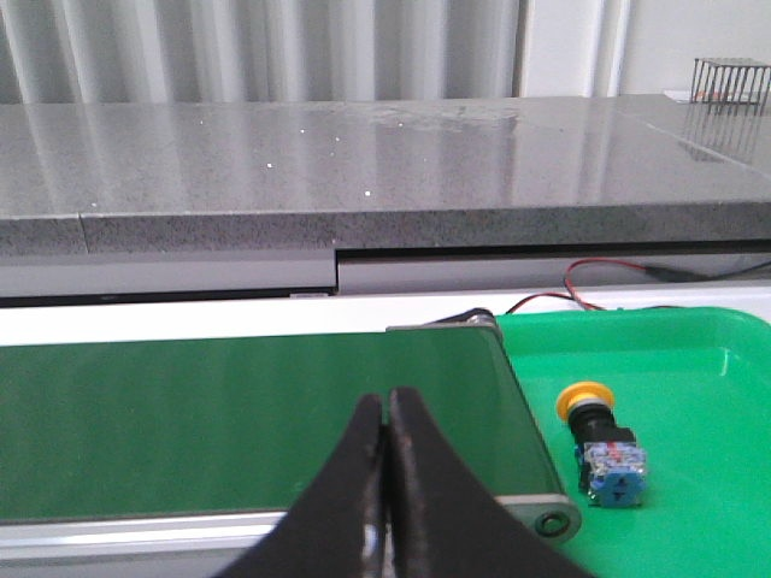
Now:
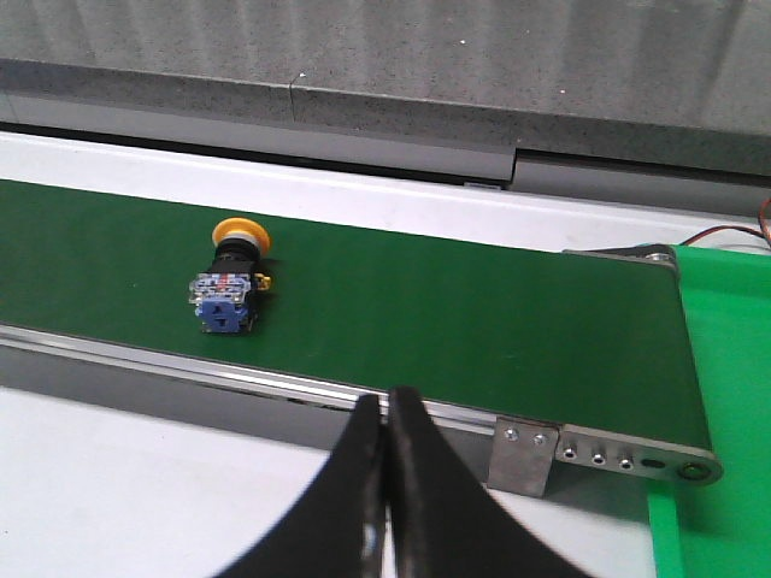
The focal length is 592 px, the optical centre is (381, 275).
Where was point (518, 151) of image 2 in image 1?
[337, 253]
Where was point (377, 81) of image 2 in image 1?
[180, 202]
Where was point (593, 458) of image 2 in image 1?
hidden
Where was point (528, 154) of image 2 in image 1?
[347, 256]
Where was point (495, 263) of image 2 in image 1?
[317, 351]
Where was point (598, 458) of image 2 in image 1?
hidden
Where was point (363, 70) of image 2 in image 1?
[164, 194]
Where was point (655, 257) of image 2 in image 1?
[476, 319]
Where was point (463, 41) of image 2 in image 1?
[270, 165]
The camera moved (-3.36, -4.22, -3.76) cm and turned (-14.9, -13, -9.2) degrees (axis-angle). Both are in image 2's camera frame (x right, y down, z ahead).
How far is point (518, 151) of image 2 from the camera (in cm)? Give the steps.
In image 1: (337, 253)
Lens distortion: small
Corrected for the turn = (337, 253) rotated by (14.9, 13, 9.2) degrees = (491, 97)
Disparity in y = 97 - 151 = -54 px
Pixels from centre = 97 - 275 = -178 px
Depth = (focal length × move down - pixels from centre × move ahead) / disparity = (592 × (-4.22) - (-178) × (-3.76)) / (-54) = (-2498.24 - 669.28) / (-54) = -3167.52 / (-54) = 58.7 cm
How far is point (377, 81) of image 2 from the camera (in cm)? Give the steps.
In image 1: (180, 202)
Lens distortion: small
Corrected for the turn = (180, 202) rotated by (14.9, 13, 9.2) degrees = (339, 22)
Disparity in y = 22 - 81 = -59 px
Pixels from centre = 22 - 275 = -253 px
Depth = (focal length × move down - pixels from centre × move ahead) / disparity = (592 × (-4.22) - (-253) × (-3.76)) / (-59) = (-2498.24 - 951.28) / (-59) = -3449.52 / (-59) = 58.5 cm
